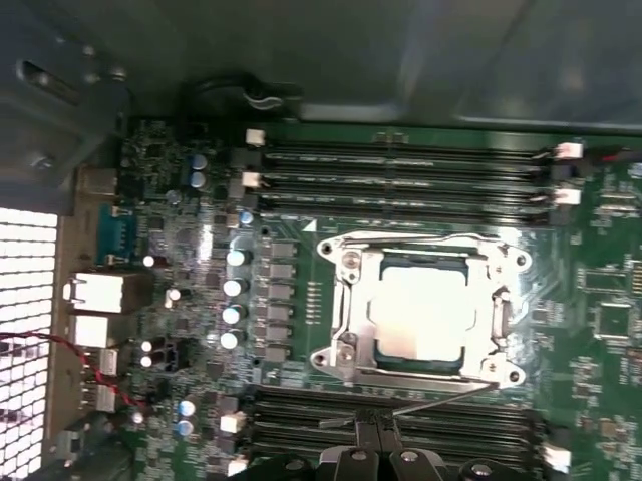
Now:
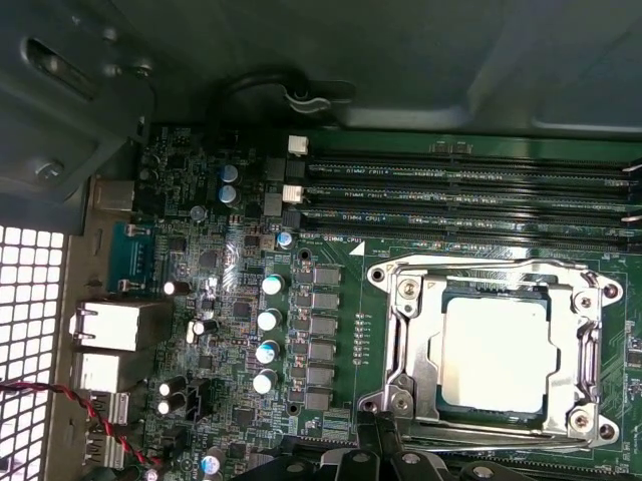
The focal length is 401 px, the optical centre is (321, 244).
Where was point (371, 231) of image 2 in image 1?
[321, 211]
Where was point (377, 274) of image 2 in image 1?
[326, 247]
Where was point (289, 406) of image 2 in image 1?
[253, 359]
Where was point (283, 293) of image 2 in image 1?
[247, 264]
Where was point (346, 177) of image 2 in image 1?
[300, 165]
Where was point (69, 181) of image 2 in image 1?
[60, 172]
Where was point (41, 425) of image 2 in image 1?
[44, 372]
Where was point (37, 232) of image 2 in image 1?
[34, 214]
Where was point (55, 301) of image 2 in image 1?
[52, 271]
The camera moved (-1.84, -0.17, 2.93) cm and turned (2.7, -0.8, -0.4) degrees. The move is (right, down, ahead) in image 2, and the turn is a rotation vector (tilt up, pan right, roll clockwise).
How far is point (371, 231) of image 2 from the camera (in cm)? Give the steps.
In image 1: (321, 211)
Lens distortion: small
Corrected for the turn = (321, 211) rotated by (-2.7, 0.8, 0.4) degrees = (327, 230)
Shift in x = 327 - 371 = -44 px
Pixels from centre = 327 - 321 = 6 px
Depth = (focal length · move right - pixels from centre · move ahead) / shift = (401 · (-1.84) - 6 · 2.93) / (-44) = (-737.84 - 17.58) / (-44) = -755.42 / (-44) = 17.2 cm
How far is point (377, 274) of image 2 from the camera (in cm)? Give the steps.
In image 1: (326, 247)
Lens distortion: small
Corrected for the turn = (326, 247) rotated by (-2.7, 0.8, 0.4) degrees = (332, 266)
Shift in x = 332 - 377 = -45 px
Pixels from centre = 332 - 321 = 11 px
Depth = (focal length · move right - pixels from centre · move ahead) / shift = (401 · (-1.84) - 11 · 2.93) / (-45) = (-737.84 - 32.23) / (-45) = -770.07 / (-45) = 17.1 cm
